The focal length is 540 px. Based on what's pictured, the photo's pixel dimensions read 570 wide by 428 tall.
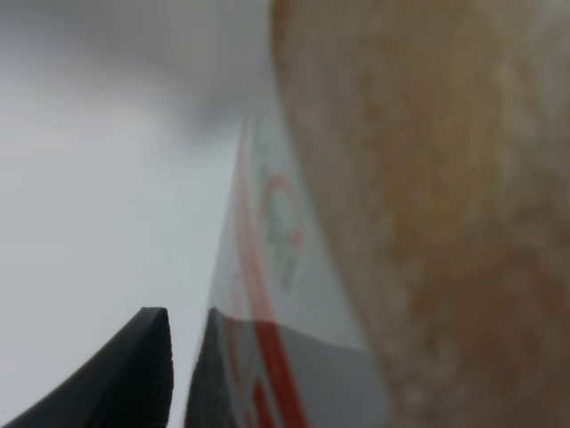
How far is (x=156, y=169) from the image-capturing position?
0.556 feet

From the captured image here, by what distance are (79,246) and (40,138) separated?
0.123 feet

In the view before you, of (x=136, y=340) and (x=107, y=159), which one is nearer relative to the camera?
(x=136, y=340)

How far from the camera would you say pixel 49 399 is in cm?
8.2

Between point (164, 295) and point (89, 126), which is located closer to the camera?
point (89, 126)

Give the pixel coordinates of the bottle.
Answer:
[410,205]

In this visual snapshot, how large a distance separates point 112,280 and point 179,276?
2.6 cm

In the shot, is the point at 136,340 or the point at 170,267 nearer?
the point at 136,340

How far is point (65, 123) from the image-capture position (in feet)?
0.473

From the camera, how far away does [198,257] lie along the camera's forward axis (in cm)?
20.0

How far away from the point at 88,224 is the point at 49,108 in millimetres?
38

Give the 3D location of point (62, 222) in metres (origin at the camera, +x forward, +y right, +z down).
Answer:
(0.158, -0.065, 0.002)

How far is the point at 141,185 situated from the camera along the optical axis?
169 mm

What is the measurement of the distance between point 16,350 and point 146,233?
0.172ft

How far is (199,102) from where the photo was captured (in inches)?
6.60

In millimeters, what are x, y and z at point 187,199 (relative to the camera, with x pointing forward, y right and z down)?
(183, -34, -5)

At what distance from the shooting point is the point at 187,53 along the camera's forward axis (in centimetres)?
15.7

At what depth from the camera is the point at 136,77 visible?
0.493 feet
